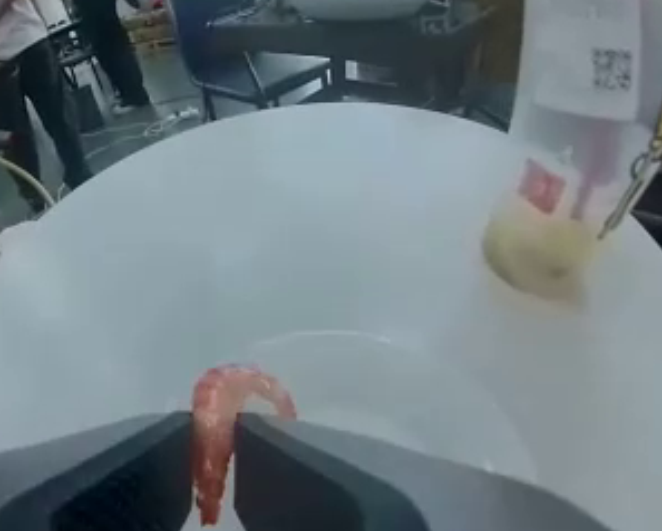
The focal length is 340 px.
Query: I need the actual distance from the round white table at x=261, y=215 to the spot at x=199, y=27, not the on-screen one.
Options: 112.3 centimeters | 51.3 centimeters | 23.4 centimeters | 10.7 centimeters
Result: 112.3 centimeters
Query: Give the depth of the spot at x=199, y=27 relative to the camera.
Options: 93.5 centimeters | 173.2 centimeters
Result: 93.5 centimeters
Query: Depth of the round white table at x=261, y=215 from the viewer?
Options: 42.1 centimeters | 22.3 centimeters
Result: 22.3 centimeters
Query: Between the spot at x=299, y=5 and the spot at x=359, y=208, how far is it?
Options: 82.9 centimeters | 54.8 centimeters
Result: 54.8 centimeters
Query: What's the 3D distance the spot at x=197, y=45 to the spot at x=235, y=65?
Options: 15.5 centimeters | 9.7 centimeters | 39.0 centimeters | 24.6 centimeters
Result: 15.5 centimeters
